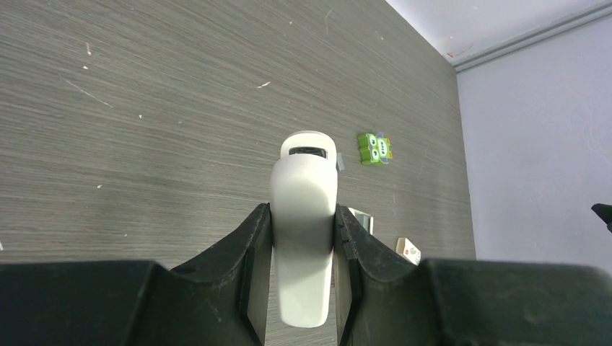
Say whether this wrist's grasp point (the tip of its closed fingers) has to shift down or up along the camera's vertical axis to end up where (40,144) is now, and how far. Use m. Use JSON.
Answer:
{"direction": "up", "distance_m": 0.041}

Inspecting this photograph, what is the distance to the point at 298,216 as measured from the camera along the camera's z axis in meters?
0.128

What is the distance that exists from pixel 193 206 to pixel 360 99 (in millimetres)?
348

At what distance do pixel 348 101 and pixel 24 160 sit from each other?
41.3cm

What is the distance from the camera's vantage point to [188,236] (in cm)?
29.6

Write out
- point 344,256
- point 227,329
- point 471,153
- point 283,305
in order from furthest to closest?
point 471,153, point 283,305, point 344,256, point 227,329

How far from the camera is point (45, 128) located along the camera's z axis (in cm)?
23.4

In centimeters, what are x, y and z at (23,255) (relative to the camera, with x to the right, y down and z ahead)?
(-19.7, 5.6, 21.5)

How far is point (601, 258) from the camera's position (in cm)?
64.7

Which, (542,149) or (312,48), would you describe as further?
(542,149)

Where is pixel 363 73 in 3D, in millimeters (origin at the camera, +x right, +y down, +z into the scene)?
(103, -182, 555)

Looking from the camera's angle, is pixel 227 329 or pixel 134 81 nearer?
pixel 227 329

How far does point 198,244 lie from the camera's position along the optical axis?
30.2 cm

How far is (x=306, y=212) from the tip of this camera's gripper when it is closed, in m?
0.023

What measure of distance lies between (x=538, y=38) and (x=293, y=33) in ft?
2.336

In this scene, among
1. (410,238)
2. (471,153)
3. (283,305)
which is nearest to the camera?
(283,305)

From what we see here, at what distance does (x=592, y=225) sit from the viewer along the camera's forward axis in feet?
2.180

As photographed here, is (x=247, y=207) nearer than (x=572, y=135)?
Yes

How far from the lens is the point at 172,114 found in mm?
304

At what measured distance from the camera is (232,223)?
330 mm

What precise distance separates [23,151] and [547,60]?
1017mm

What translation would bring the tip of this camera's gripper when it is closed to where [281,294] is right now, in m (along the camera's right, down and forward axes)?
(-0.009, 0.042, 0.007)

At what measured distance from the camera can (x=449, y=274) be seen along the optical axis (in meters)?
0.033

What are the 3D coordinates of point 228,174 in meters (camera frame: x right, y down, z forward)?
(-0.083, 0.000, 0.337)

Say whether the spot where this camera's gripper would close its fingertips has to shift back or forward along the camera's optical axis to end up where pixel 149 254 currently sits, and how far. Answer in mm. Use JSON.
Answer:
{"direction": "forward", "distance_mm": 121}

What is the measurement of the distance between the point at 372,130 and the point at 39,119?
446 millimetres

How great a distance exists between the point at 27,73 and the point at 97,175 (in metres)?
0.088
